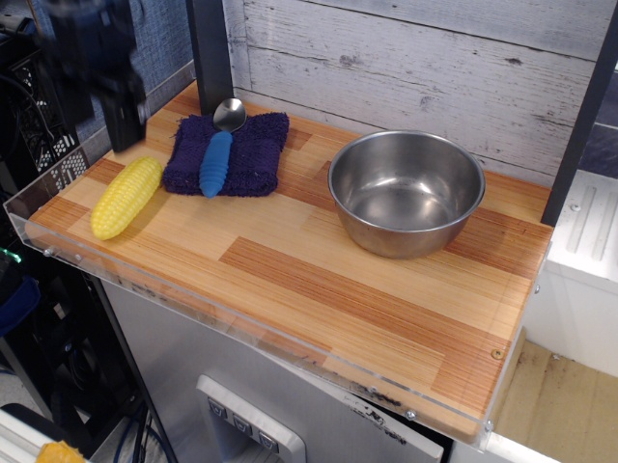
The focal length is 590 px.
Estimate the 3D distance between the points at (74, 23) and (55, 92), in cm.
7.5
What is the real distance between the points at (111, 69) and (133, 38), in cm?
3.4
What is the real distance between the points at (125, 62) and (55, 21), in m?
0.05
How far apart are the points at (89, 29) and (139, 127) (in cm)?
7.9
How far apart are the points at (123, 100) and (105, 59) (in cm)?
3.3
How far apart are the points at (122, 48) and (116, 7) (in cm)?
2.9
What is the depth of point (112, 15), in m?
0.39
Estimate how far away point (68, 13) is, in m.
0.37
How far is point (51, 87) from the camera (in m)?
0.43
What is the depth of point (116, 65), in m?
0.41
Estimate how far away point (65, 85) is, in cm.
43.7
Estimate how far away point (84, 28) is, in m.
0.38
